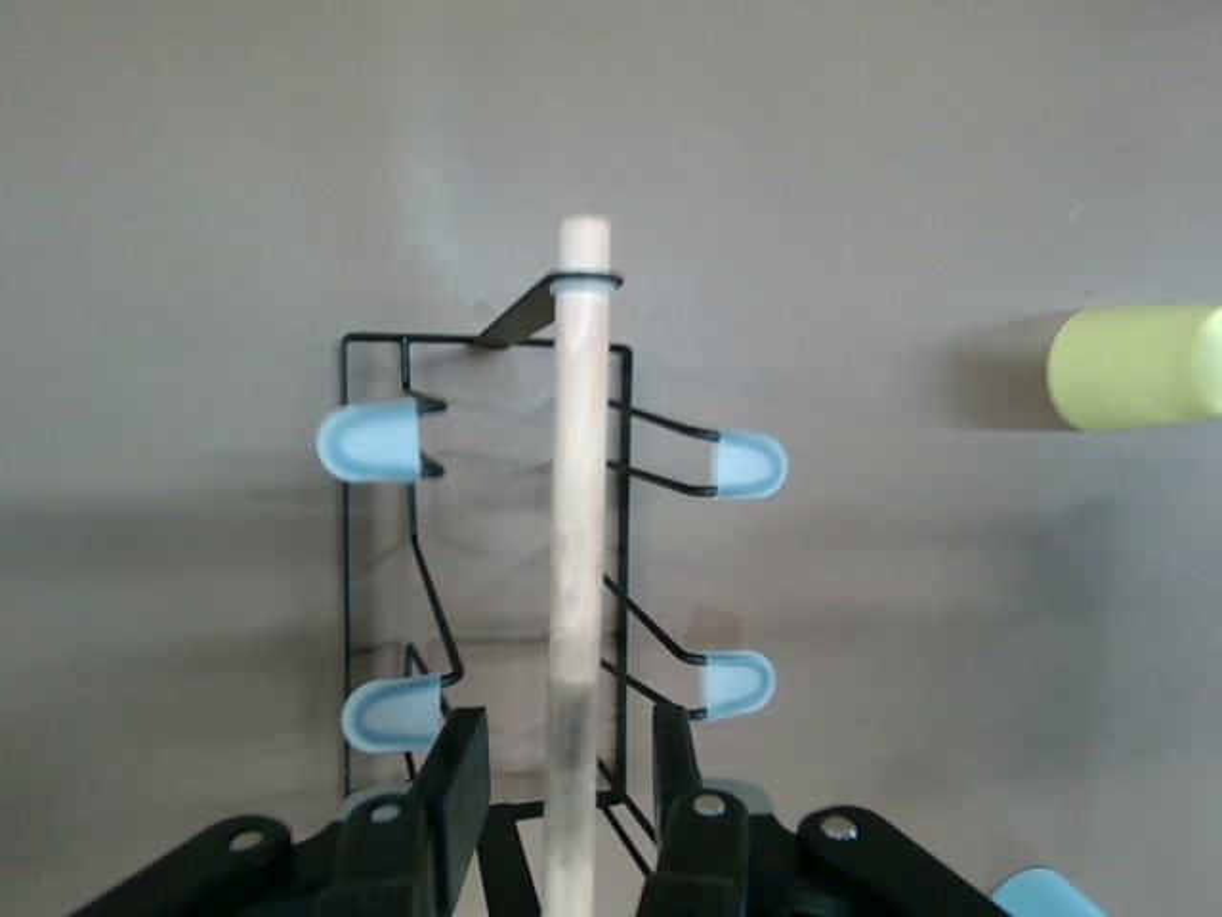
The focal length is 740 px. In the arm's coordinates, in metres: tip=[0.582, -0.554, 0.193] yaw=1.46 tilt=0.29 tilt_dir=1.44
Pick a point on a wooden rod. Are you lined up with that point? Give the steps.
Wooden rod: pixel (579, 554)
Spot straight below the gripper: (549, 705)
Error right in the picture ≈ 0.009 m
Error up in the picture ≈ 0.038 m
Picture right, in the arm's axes = (cos(yaw), sin(yaw)) = (cos(1.46), sin(1.46)) = (0.111, 0.994)
Picture up, in the arm's axes = (-sin(yaw), cos(yaw)) = (-0.994, 0.111)
Move = error right × picture right + error up × picture up = 0.009 × (0.111, 0.994) + 0.038 × (-0.994, 0.111) = (-0.037, 0.013) m
Target = tip + move = (0.582, -0.554) + (-0.037, 0.013) = (0.545, -0.541) m
Length of the move = √((-0.037)² + 0.013²) = 0.039 m
Lined up (within 0.02 m)? 0.039 ≥ 0.02, so no
